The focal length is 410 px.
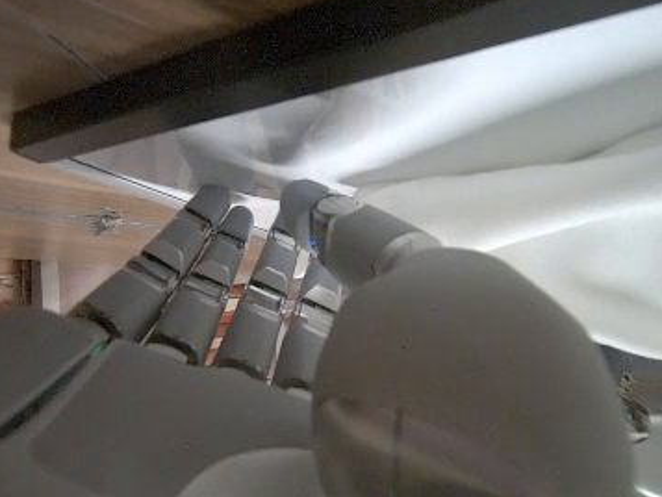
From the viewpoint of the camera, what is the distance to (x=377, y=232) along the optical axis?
100mm

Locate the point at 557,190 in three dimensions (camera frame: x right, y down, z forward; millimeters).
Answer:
(63, -15, 126)

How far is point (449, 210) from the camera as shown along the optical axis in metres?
0.138

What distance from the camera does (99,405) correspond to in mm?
60

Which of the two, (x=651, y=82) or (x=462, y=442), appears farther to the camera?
(x=651, y=82)

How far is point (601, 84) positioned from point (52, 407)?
122 millimetres

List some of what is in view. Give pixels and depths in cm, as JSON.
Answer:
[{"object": "cloth", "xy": [649, 197], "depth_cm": 11.9}]

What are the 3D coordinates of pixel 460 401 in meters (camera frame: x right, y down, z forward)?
(0.015, 0.017, 0.050)

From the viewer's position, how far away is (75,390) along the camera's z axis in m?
0.060

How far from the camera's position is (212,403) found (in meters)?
0.065

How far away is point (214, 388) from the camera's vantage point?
0.221 feet

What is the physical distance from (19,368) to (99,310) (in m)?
0.027

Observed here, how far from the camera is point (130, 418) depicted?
0.195 ft

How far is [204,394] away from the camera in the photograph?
66 mm

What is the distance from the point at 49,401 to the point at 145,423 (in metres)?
0.015

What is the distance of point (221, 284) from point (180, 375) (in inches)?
2.05
